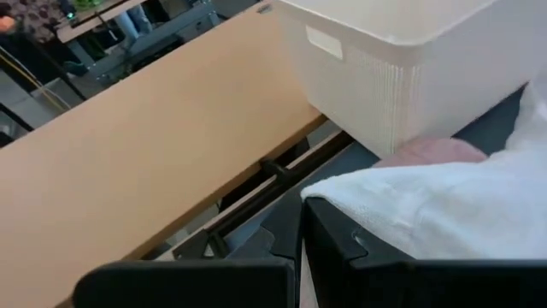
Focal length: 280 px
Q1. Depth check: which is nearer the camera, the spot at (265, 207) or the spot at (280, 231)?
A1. The spot at (280, 231)

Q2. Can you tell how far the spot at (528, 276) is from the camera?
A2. 35 mm

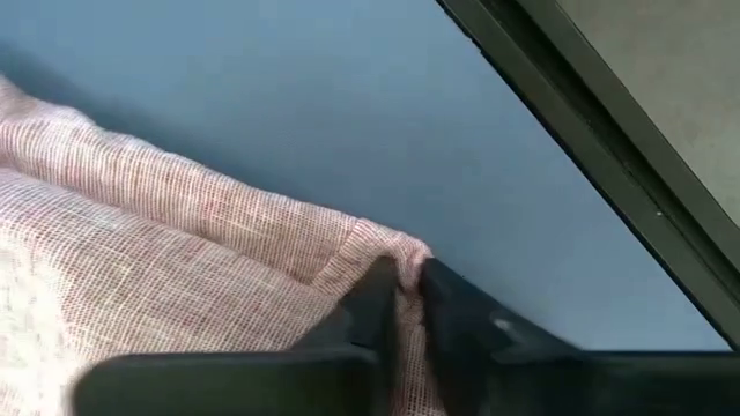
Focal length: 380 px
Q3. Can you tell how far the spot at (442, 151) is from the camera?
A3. 103 mm

